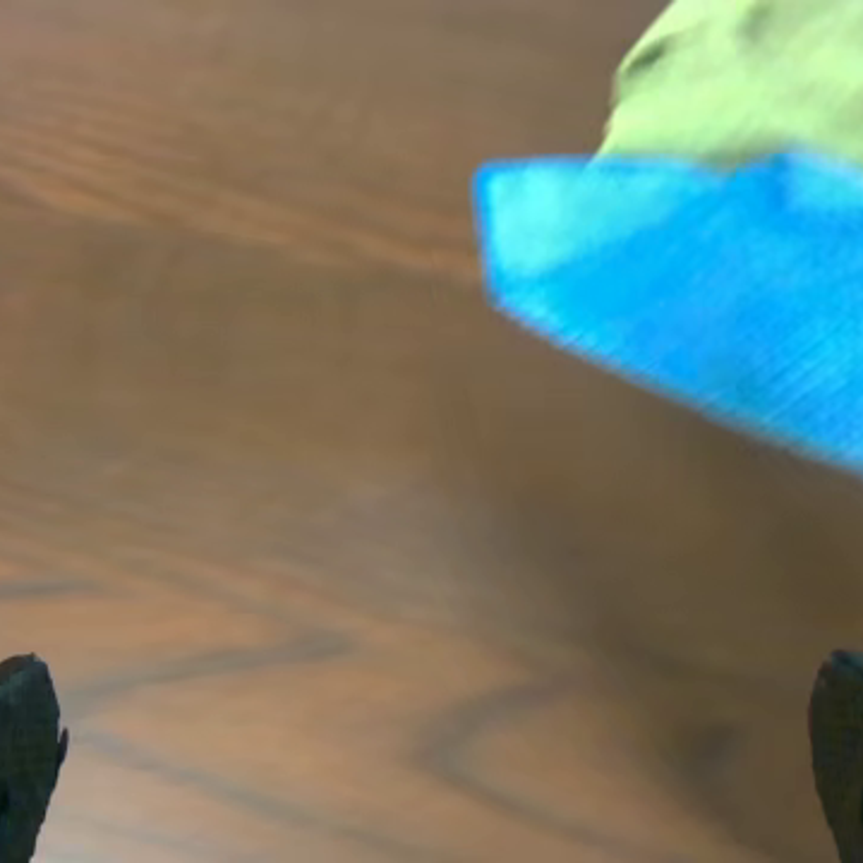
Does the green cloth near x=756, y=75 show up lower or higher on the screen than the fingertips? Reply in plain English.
The green cloth near x=756, y=75 is higher in the 2D image.
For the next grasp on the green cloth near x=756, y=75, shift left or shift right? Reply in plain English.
Right!
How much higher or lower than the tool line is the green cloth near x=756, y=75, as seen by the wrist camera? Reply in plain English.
Should be 3 in up.
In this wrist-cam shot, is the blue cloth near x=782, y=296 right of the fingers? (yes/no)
yes
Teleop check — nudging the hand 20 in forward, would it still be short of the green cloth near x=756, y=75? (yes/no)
no
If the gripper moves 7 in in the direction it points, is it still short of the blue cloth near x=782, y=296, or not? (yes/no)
yes
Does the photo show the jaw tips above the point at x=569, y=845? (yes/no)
Yes.
